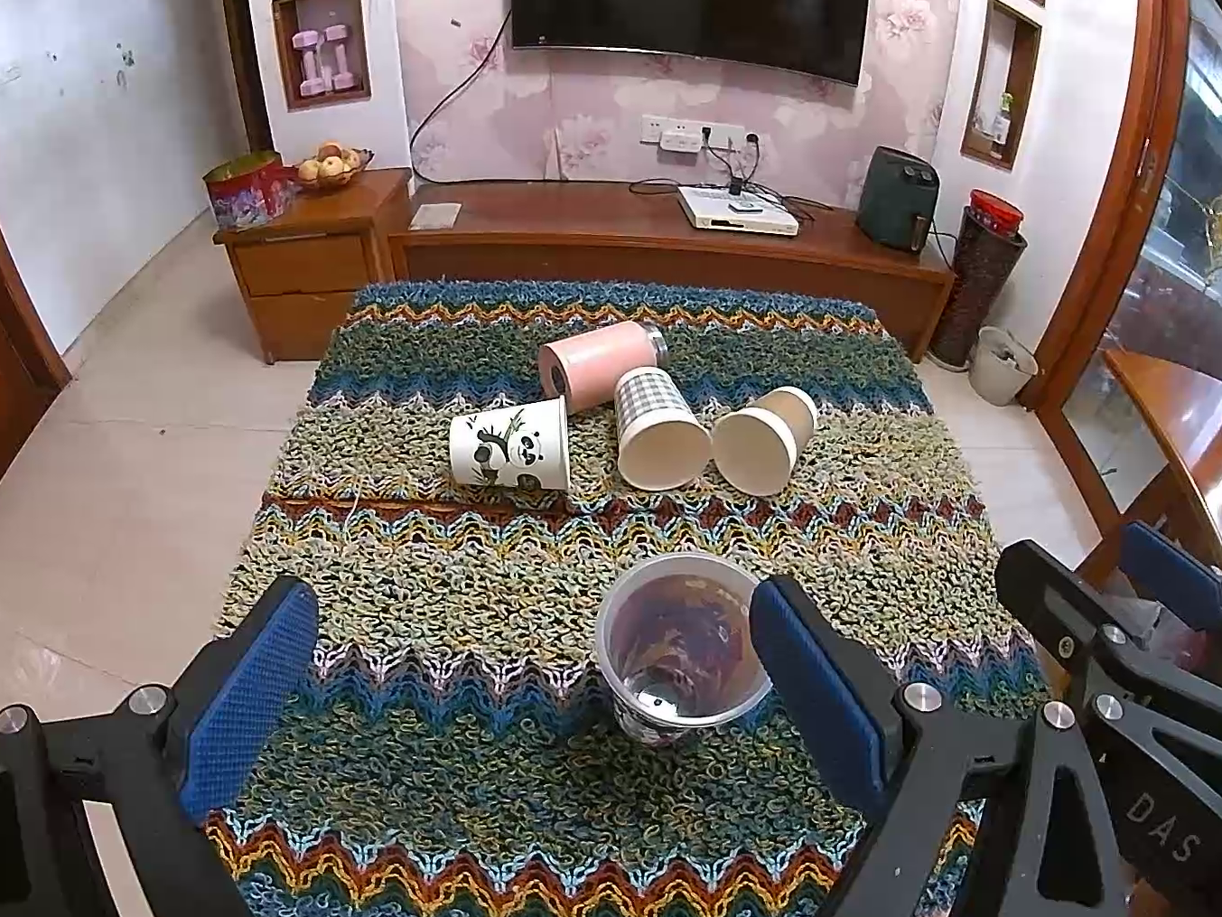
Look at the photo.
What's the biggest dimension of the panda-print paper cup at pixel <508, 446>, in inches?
3.5 in
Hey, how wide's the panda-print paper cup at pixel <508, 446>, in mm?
59 mm
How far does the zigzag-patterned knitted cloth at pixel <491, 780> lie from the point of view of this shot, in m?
0.287 m
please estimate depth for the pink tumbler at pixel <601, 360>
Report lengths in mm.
471 mm
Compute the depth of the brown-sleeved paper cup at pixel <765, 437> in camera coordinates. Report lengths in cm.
39.7 cm
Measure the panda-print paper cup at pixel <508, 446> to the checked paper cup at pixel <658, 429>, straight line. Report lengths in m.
0.110 m
